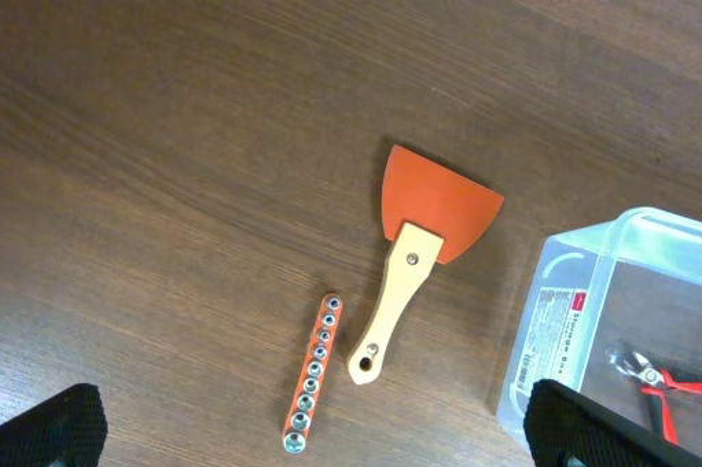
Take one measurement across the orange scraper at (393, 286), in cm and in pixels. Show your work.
True size ≈ 17.7 cm
Edge pixels: (350, 374), (450, 170)
Size in pixels = √((450 − 350)² + (374 − 170)²) = 227 px
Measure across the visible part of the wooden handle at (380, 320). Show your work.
True size ≈ 12.6 cm
Edge pixels: (352, 377), (425, 231)
Size in pixels = √((425 − 352)² + (377 − 231)²) = 163 px
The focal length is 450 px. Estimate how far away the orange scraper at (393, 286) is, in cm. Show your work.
Depth = focal length × true size ÷ size in pixels = 450 × 17.7 ÷ 227 = 35.1 cm
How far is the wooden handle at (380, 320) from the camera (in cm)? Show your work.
Depth = focal length × true size ÷ size in pixels = 450 × 12.6 ÷ 163 = 34.8 cm
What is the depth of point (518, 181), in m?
0.37
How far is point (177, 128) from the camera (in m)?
0.35
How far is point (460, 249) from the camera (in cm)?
35.4
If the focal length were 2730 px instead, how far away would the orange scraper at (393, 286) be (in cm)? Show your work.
Depth = focal length × true size ÷ size in pixels = 2730 × 17.7 ÷ 227 = 212.9 cm
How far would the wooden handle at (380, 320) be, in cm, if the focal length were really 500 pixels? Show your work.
Depth = focal length × true size ÷ size in pixels = 500 × 12.6 ÷ 163 = 38.7 cm
